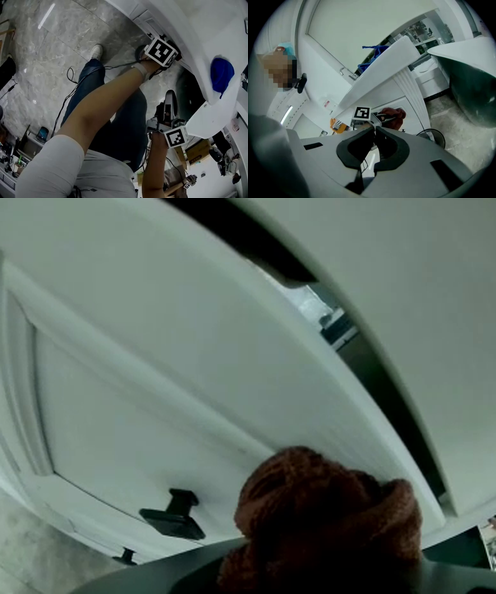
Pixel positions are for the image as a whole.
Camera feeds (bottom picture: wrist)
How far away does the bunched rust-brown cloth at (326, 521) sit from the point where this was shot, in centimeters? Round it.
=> 7 cm
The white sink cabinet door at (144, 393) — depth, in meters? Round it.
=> 0.06 m
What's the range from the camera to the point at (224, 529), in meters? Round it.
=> 0.11 m
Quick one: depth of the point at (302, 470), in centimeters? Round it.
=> 8 cm
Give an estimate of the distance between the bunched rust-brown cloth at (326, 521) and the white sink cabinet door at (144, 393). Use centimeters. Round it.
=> 9 cm
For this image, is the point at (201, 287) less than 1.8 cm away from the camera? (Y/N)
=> N
